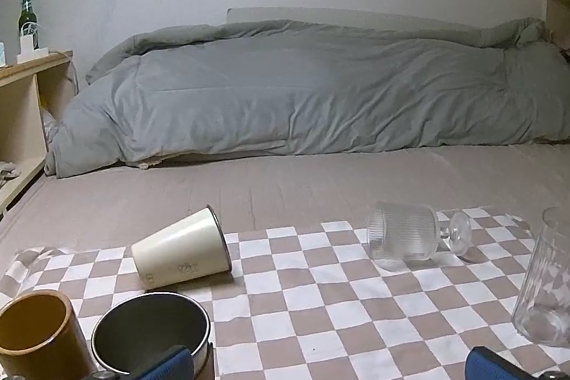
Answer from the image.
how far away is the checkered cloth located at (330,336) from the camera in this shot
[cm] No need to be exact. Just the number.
41
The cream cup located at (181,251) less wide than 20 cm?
yes
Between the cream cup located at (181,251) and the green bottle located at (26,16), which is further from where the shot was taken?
green bottle
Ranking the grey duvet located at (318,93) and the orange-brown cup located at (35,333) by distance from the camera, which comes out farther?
grey duvet
